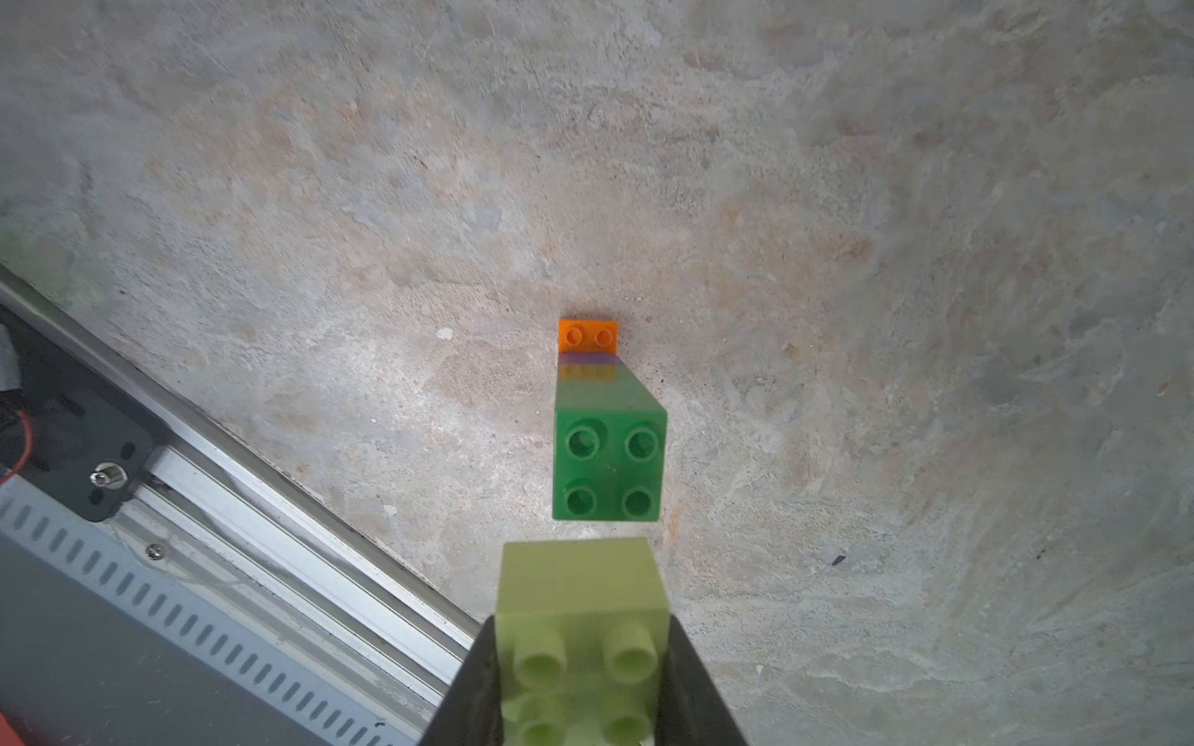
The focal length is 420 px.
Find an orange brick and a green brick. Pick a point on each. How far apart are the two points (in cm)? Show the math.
Orange brick: at (582, 335), depth ~ 23.5 cm
Green brick: at (582, 615), depth ~ 7.4 cm
Offset across the image ~ 6.6 cm
Depth offset = 23.5 - 7.4 = 16.1 cm
Distance = sqrt(offset across the image**2 + depth offset**2) = sqrt(6.6**2 + 16.1**2) = 17.4 cm
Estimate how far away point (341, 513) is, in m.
0.26
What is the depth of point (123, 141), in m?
0.22
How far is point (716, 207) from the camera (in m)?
0.23
